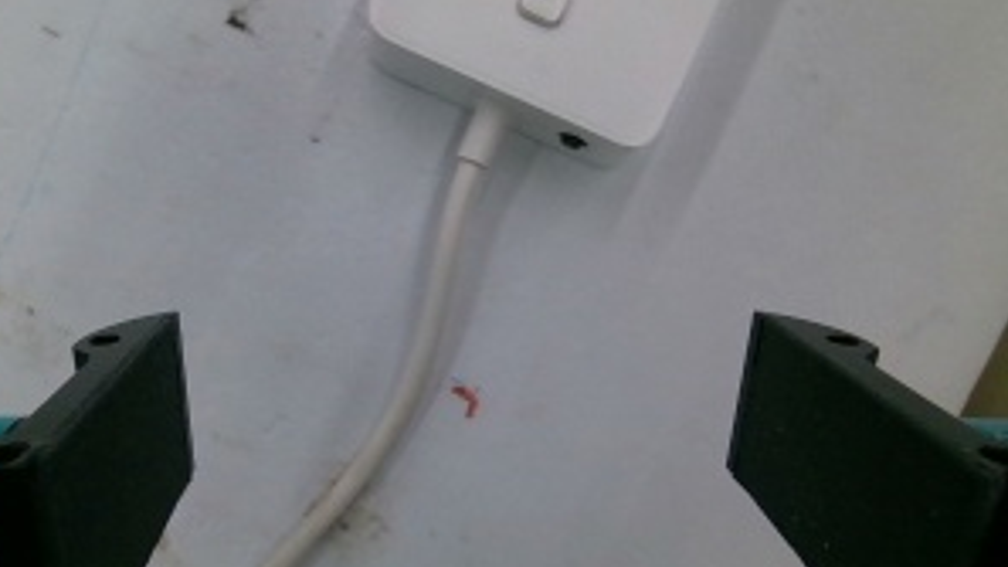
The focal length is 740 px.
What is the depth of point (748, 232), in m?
0.229
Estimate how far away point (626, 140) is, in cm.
20.0
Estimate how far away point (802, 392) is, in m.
0.094
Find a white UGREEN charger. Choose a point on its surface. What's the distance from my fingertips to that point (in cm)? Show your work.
Where the fingertips would meet: pixel (460, 395), depth ≈ 11.4 cm
White UGREEN charger: pixel (554, 25), depth ≈ 19.8 cm
Ahead = object depth − fingertip depth = 19.8 − 11.4 = 8.4 cm
Right of the fingertips ≈ 3.3 cm
Down from the fingertips ≈ -9.4 cm
Distance = √(ahead² + right² + down²) = √(8.4² + 3.3² + (-9.4)²) = 13.0 cm
